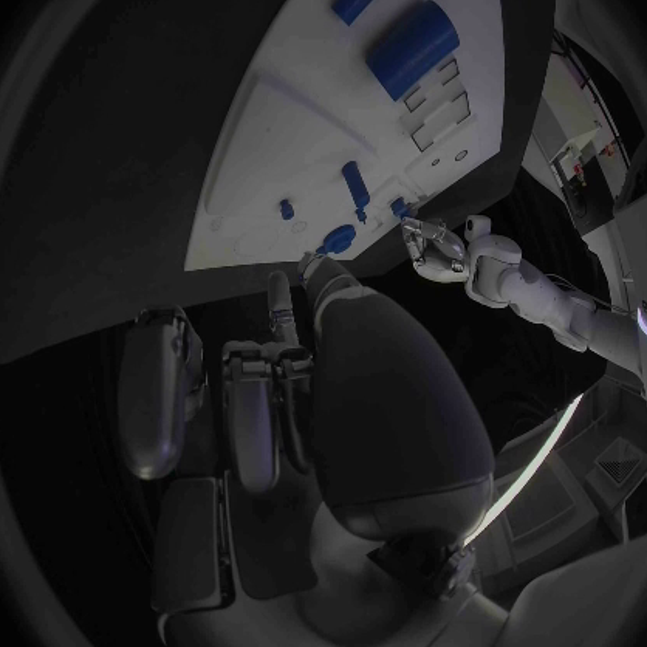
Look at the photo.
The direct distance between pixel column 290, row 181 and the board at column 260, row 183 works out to 1 inch.
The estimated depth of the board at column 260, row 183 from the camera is 7 inches.
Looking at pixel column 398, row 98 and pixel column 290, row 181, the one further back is pixel column 290, row 181.
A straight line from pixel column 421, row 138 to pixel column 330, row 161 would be 4 inches long.
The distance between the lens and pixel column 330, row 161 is 7 inches.
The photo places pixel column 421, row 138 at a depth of 7 inches.
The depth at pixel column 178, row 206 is 7 inches.
